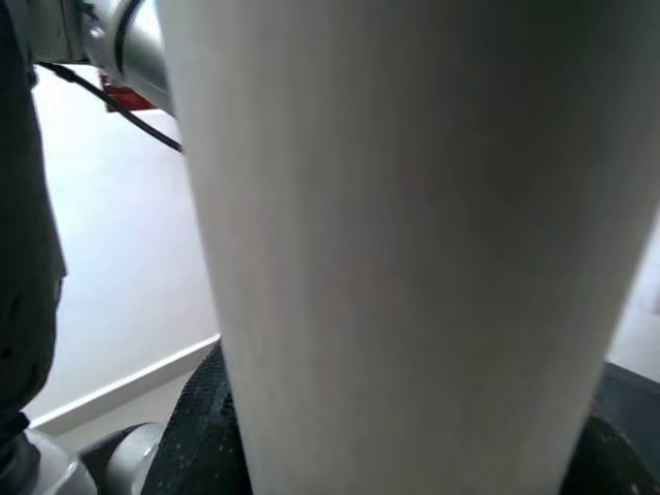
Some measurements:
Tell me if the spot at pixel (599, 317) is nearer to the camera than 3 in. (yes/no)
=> yes
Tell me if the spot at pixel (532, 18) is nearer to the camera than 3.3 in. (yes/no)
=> yes
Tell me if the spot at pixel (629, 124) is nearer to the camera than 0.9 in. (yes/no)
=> no
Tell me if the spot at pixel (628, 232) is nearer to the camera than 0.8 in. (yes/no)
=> no
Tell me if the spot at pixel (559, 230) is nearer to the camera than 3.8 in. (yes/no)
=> yes
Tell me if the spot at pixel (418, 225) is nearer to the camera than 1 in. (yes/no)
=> no
